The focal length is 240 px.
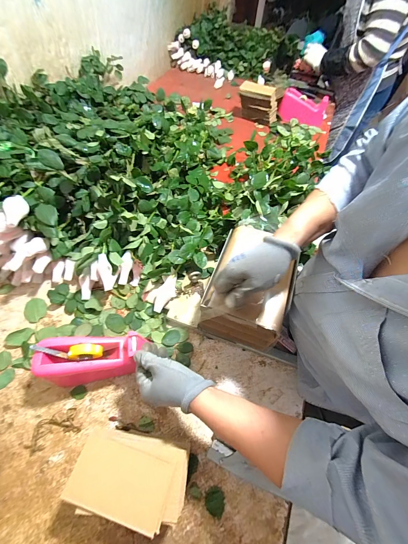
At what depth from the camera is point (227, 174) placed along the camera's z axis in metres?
0.878

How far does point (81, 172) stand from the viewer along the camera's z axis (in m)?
0.606

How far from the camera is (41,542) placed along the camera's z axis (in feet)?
1.248

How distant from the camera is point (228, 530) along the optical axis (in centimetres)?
39.6

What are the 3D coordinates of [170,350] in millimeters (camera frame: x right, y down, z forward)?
(-74, 177, 537)

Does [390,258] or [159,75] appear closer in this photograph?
[390,258]

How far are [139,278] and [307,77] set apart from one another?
4.886ft

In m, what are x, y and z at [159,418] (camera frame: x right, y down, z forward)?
(-0.087, 0.291, 0.474)

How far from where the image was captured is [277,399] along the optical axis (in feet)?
1.646

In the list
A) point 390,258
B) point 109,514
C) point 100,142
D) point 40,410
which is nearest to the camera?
point 390,258

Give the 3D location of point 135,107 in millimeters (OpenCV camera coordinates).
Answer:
(-245, -581, 848)

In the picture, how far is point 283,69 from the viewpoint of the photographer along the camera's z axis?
53.43 inches

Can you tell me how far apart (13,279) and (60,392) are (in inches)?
12.15

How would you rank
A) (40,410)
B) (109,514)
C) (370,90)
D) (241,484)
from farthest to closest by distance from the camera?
(370,90) → (40,410) → (241,484) → (109,514)

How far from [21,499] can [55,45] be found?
1.174 metres

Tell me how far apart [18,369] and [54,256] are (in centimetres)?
25.5

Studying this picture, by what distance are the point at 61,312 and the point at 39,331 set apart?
0.060 metres

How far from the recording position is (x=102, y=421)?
1.529ft

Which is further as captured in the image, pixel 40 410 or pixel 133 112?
pixel 133 112

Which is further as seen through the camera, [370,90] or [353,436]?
[370,90]

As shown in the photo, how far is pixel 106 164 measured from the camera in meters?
0.697

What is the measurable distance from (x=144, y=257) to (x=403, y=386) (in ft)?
1.717

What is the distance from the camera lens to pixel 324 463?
0.264 m
